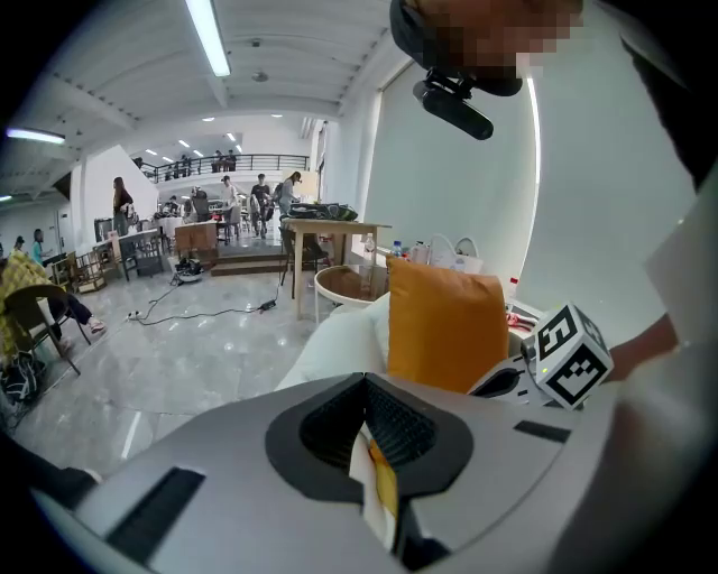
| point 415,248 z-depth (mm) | 1048 |
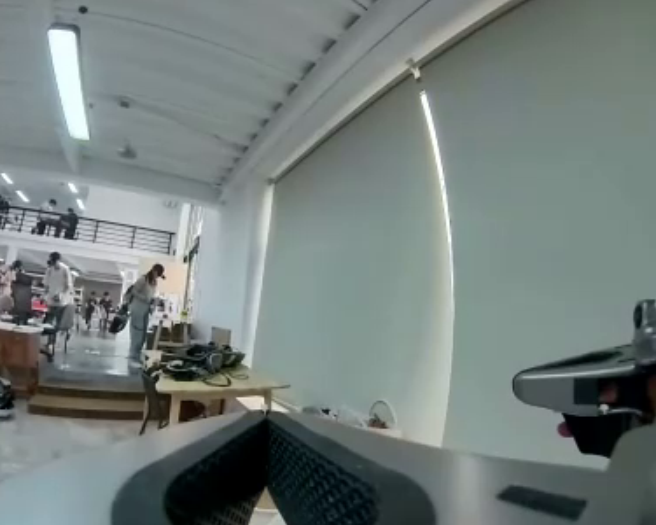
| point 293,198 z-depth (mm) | 2225 |
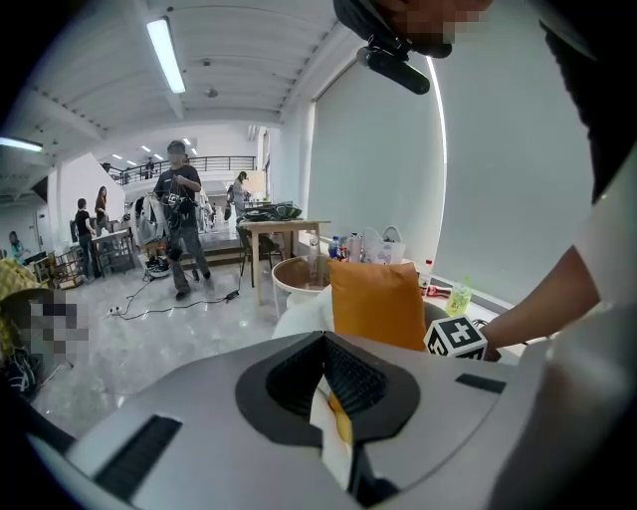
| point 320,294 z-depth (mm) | 611 |
